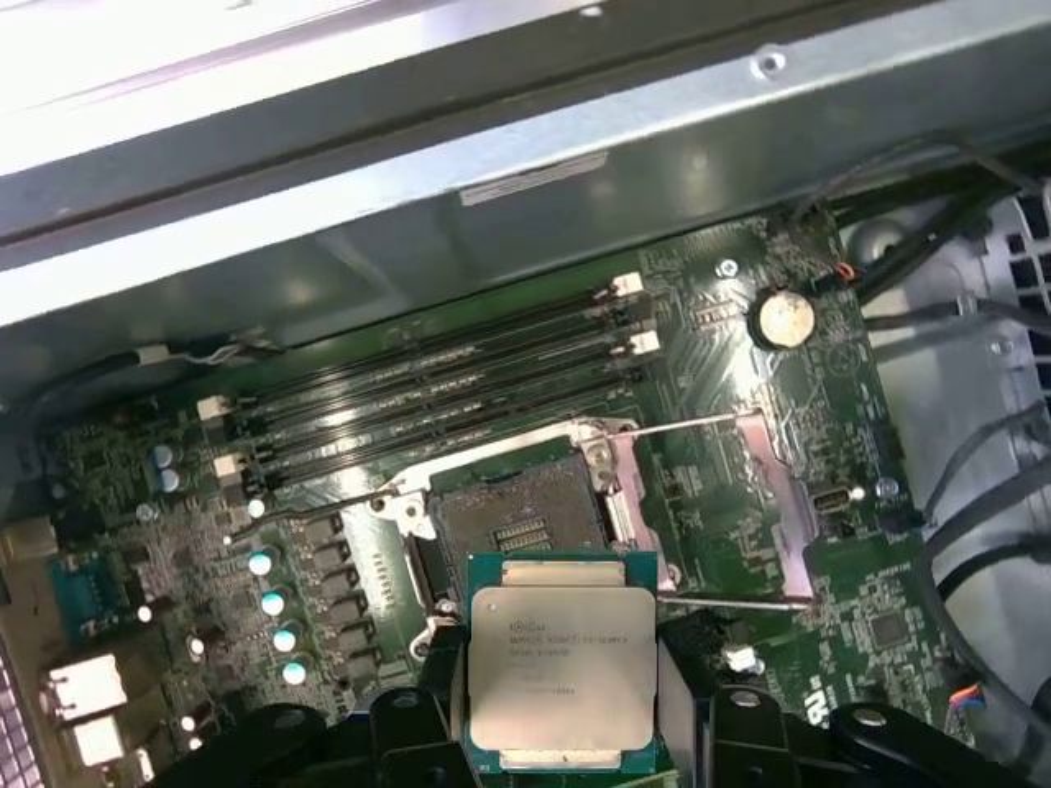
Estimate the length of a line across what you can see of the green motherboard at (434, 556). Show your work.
Actual size: about 30.6 cm
Opposite edges: (69, 632), (899, 461)
Size in the image = sqrt((899 - 69)^2 + (632 - 461)^2) = 847 px
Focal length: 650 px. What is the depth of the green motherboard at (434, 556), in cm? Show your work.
Distance from the camera = focal length * actual size / size in the image = 650 * 30.6 / 847 = 23.5 cm
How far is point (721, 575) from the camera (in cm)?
24.3
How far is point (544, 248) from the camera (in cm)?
20.3
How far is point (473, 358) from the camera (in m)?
0.237
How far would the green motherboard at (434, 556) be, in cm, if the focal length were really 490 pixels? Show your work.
Distance from the camera = focal length * actual size / size in the image = 490 * 30.6 / 847 = 17.7 cm
